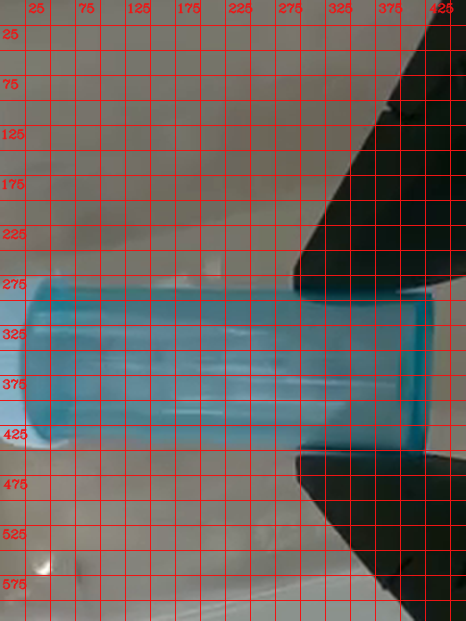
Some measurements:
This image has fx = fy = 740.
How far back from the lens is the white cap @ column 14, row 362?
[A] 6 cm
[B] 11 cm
[B] 11 cm
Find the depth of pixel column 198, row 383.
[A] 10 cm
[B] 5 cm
[A] 10 cm
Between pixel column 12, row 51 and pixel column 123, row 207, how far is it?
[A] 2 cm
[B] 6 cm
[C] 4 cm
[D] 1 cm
[C] 4 cm
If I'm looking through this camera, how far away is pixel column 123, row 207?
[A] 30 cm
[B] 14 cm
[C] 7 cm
[B] 14 cm
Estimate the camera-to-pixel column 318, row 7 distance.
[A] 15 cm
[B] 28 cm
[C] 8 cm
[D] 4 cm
[A] 15 cm
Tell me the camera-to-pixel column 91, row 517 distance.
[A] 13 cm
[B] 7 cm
[A] 13 cm
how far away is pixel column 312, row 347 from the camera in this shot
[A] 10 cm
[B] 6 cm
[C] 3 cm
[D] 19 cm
[A] 10 cm
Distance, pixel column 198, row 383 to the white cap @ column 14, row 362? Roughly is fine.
3 cm
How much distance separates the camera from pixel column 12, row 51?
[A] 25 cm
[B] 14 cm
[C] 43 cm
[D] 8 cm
[B] 14 cm
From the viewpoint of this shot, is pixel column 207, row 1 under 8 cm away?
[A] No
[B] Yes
[A] No
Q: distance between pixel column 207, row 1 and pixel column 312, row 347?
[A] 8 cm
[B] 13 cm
[A] 8 cm
